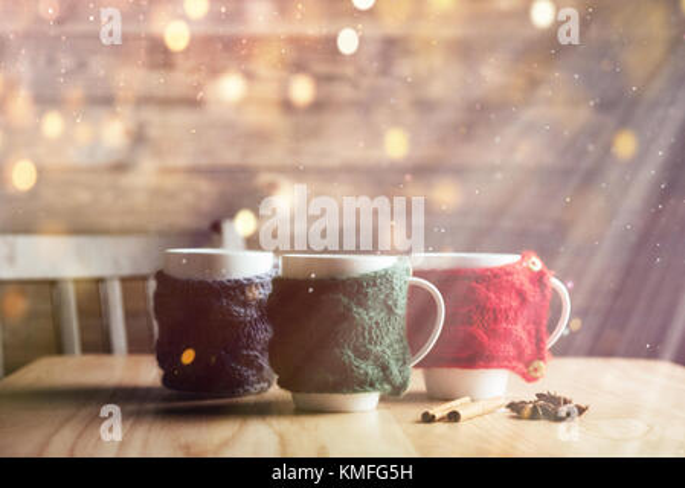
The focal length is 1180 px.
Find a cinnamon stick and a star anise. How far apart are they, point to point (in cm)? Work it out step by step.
Cinnamon stick: pixel (475, 409), depth ≈ 78.3 cm
Star anise: pixel (546, 407), depth ≈ 78.9 cm
Offset across the image ≈ 4.9 cm
Depth offset = 78.9 - 78.3 = 0.6 cm
Distance = √(offset across the image² + depth offset²) = √(4.9² + 0.6²) = 4.9 cm
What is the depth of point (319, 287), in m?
0.772
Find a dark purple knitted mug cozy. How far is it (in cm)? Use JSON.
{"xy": [214, 334], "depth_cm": 83.7}
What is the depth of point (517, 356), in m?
0.830
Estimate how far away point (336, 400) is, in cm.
78.2
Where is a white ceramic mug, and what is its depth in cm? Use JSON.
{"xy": [347, 272], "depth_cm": 77.6}
